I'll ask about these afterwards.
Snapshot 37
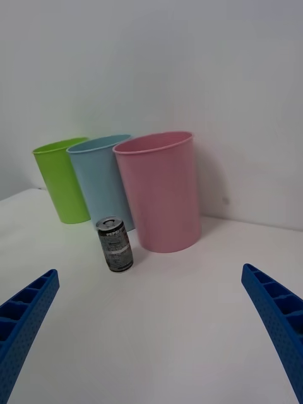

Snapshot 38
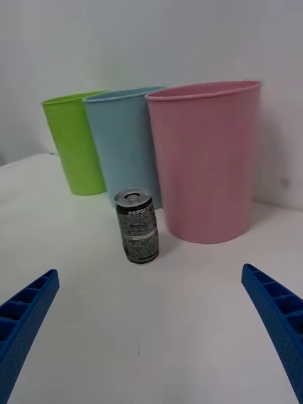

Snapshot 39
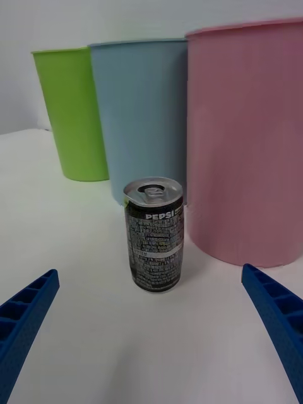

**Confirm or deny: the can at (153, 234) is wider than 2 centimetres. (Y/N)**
Y

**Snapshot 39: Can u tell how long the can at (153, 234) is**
Judging from the image, the can at (153, 234) is about 11.2 centimetres long.

